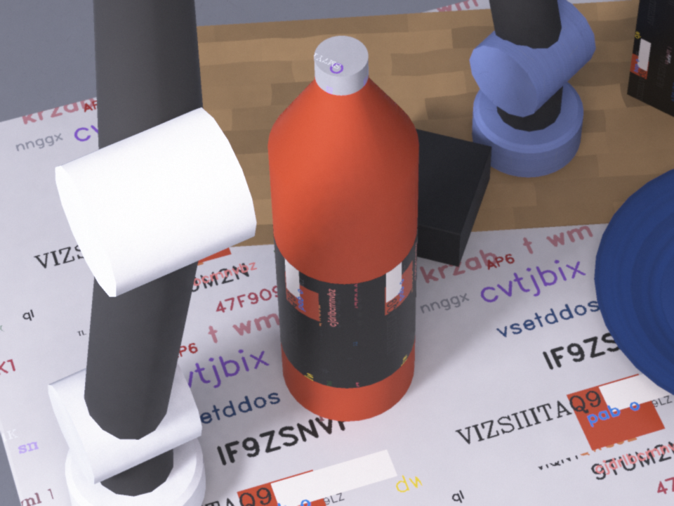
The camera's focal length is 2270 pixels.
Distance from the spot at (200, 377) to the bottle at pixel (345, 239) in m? 0.2
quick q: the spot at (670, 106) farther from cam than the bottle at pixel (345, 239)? Yep
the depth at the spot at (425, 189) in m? 1.5
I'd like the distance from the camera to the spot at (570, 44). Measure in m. 1.5
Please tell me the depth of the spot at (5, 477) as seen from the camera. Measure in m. 2.4
